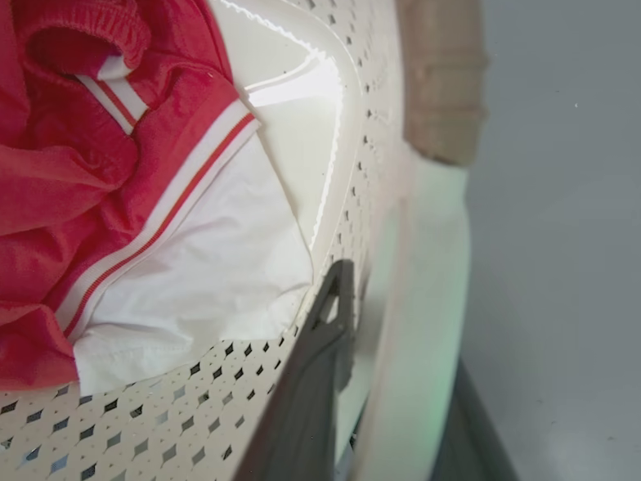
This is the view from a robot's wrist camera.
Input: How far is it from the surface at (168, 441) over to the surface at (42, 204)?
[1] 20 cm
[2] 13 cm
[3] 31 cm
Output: 2
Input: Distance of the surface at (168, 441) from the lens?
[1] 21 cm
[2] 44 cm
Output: 1
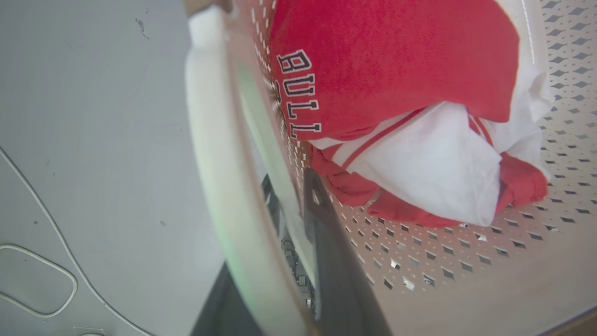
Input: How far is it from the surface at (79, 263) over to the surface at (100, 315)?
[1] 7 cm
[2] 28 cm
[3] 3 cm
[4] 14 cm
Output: 4
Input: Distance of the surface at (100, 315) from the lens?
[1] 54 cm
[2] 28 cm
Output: 1
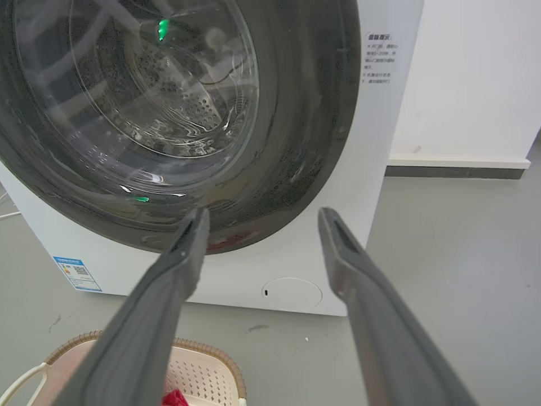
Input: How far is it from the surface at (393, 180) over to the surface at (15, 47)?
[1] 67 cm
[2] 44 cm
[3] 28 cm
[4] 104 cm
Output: 4
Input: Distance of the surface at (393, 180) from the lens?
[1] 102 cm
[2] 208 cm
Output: 1
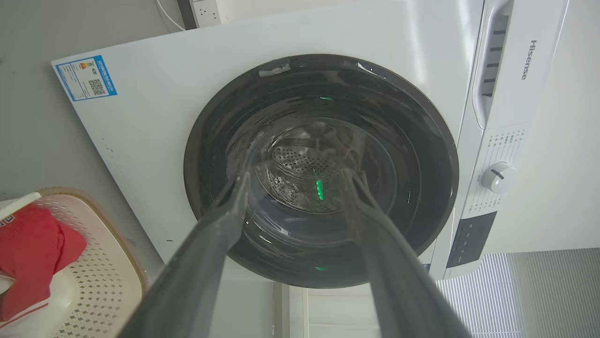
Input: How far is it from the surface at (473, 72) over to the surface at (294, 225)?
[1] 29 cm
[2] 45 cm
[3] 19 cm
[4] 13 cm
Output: 2
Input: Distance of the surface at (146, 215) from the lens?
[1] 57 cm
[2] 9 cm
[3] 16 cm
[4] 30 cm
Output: 1
